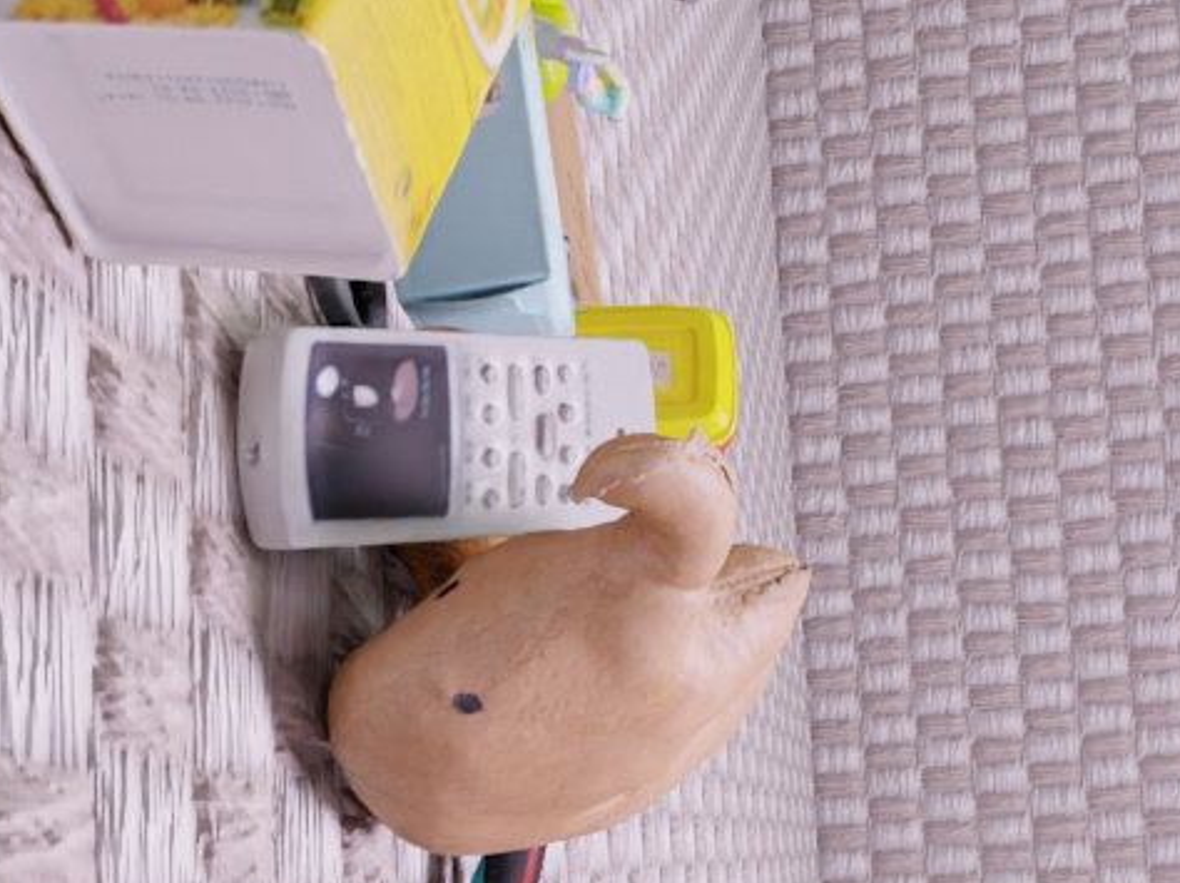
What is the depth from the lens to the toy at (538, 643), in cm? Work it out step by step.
Opposite edges: (357, 802), (735, 485)
Real size across the line of sight ~ 13.6 cm
Apparent size = sqrt((735 - 357)**2 + (802 - 485)**2) = 493 px
Focal length ~ 2280 px
Distance = focal length * real size / apparent size = 2280 * 13.6 / 493 = 62.9 cm
